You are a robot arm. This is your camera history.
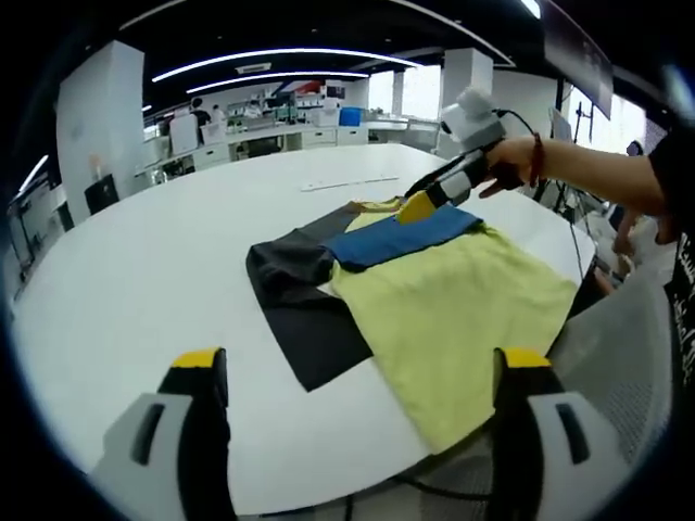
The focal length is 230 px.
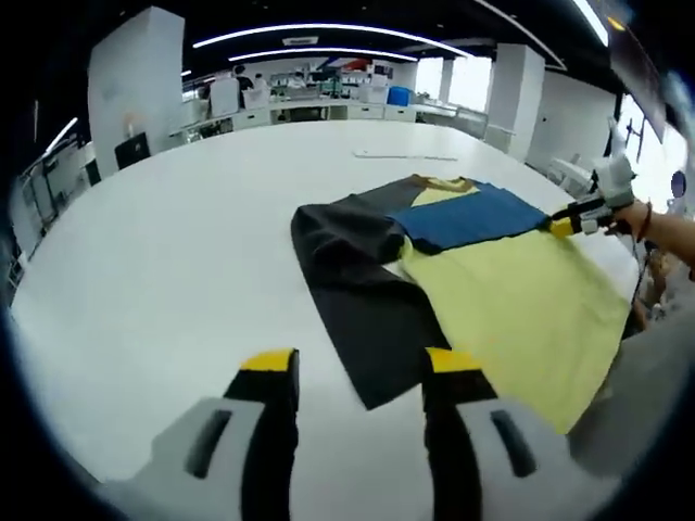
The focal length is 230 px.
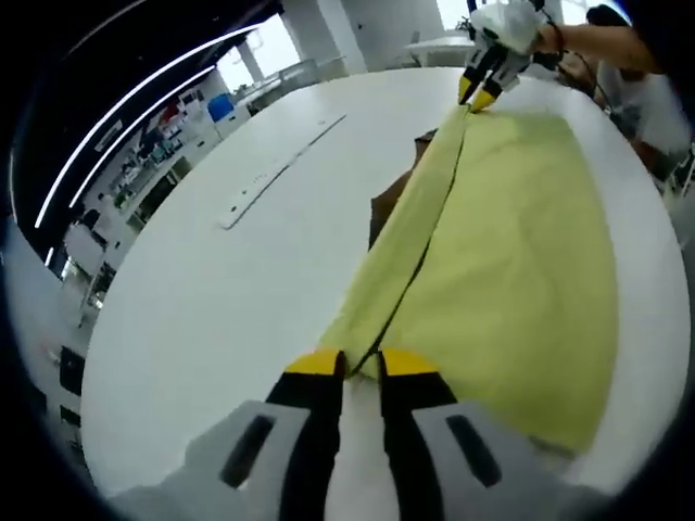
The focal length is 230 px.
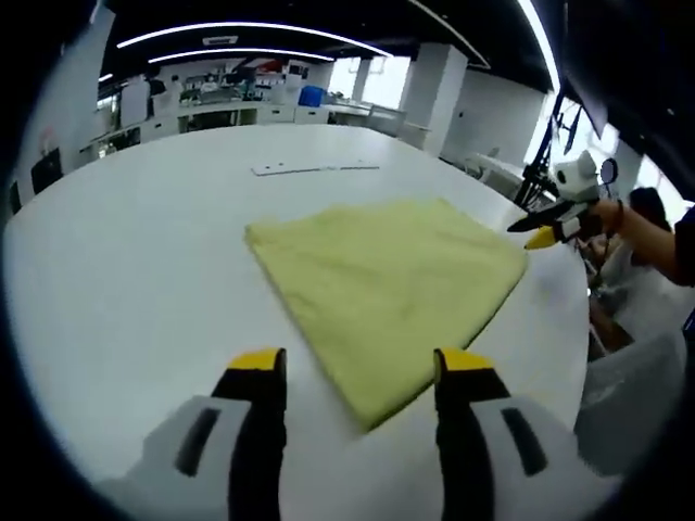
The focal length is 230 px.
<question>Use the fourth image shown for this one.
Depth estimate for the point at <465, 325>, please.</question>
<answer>198 millimeters</answer>
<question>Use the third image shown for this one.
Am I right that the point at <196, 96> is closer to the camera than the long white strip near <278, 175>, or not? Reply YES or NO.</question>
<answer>NO</answer>
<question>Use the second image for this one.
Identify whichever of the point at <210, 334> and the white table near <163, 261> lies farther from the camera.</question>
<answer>The white table near <163, 261></answer>
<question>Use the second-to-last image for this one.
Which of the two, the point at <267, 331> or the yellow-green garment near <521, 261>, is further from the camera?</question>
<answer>The point at <267, 331></answer>
